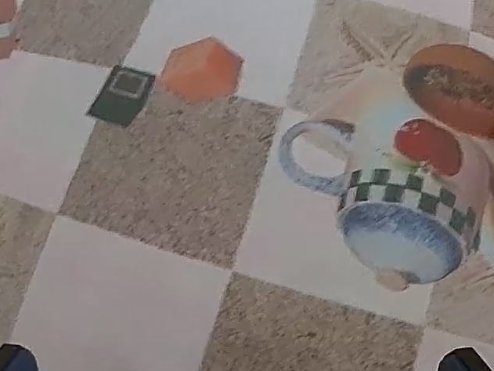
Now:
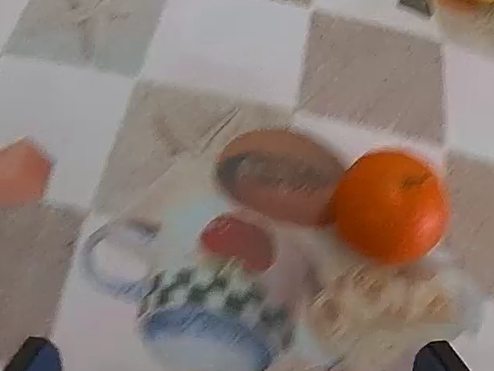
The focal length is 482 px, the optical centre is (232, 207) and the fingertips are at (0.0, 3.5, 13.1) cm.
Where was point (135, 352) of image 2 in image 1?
[332, 246]
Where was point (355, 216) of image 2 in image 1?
out of view
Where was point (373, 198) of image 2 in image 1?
out of view
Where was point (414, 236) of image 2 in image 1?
out of view
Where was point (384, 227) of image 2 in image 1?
out of view
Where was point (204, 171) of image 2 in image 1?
[394, 77]
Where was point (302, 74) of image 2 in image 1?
out of view
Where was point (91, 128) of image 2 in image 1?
[276, 31]
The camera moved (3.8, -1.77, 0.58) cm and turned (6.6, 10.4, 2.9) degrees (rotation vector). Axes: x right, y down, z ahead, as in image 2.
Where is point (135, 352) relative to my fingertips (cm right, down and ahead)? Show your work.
Match in image 1: (332, 246)
Lens distortion: small
With the camera's turn undone = (332, 246) rotated by (-6.6, -10.4, -2.9) degrees = (247, 298)
Disparity in x = 247 − 135 = 112 px
Pixels from centre = 247 − 232 = 15 px
Depth = (focal length × move right − pixels from centre × move ahead) / disparity = (482 × 3.8 − 15 × 0.58) / 112 = (1831.6 − 8.7) / 112 = 1822.9 / 112 = 16.3 cm
Right of the camera ≈ -3.4 cm
Down from the camera ≈ 5.1 cm
From the fingertips = (right, down, depth) − fingertips = (-3.4, 5.1, 16.3) − (0.0, 3.5, 13.1) = (-3.4, 1.6, 3.2) cm
Between the fingers? no
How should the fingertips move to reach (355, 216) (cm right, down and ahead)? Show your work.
Match in image 1: out of view, so can't triangulate
Depth by eye ≈ 15.4 cm
Right of the camera = (x − centre x) × depth / focal length = (355 − 232) × 15.4 / 482 = 3.9 cm
Down from the camera = (y − centre y) × depth / focal length = (216 − 207) × 15.4 / 482 = 0.3 cm
From the fingertips = (right, down, depth) − fingertips = (3.9, 0.3, 15.4) − (0.0, 3.5, 13.1) = (3.9, -3.2, 2.3) cm
Between the fingers? no
